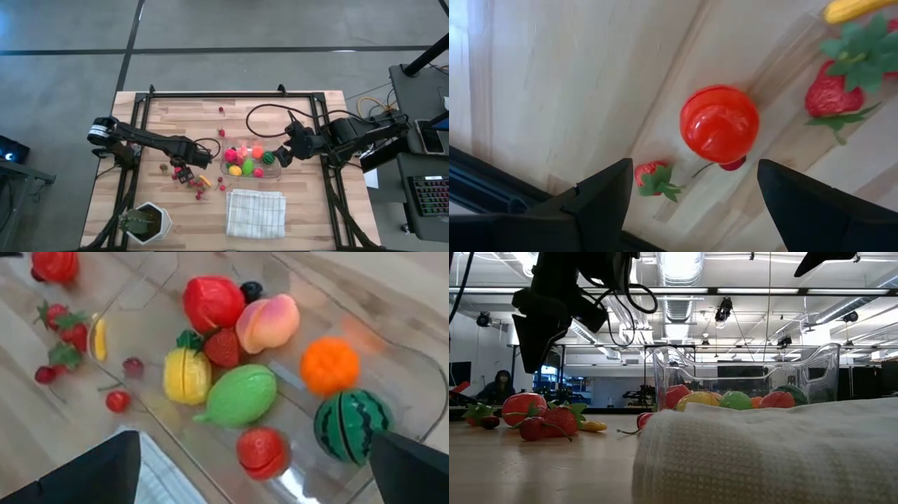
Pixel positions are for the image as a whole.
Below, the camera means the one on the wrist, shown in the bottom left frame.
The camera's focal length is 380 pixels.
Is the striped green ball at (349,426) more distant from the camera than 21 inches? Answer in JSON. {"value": false}
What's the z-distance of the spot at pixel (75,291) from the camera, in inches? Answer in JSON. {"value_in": 19.1}
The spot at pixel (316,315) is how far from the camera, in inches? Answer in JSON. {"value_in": 14.9}
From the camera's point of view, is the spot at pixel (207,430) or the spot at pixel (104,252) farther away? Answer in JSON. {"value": "spot at pixel (104,252)"}
